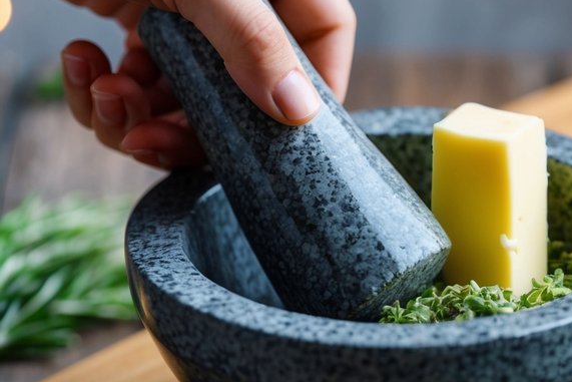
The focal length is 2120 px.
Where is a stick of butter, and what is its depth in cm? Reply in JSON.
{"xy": [491, 197], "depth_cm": 61.7}
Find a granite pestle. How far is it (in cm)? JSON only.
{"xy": [303, 187], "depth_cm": 61.1}
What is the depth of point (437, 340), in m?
0.548
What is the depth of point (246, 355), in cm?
55.7
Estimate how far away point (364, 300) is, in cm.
60.8
